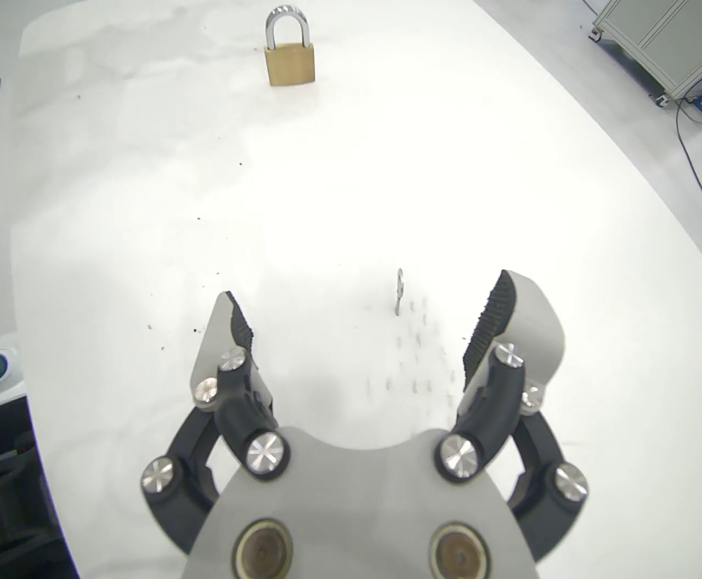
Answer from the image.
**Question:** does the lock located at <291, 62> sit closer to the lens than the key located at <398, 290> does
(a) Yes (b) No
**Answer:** b

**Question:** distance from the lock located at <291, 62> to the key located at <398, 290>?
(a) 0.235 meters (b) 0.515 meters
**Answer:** a

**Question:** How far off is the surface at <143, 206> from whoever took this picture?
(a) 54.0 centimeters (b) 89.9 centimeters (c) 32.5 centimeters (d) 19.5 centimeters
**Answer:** d

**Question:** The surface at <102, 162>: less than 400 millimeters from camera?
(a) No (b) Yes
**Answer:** b

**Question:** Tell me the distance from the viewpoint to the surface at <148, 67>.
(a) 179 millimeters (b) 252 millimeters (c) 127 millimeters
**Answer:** b

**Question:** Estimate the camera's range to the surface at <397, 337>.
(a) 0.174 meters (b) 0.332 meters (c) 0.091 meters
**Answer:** a

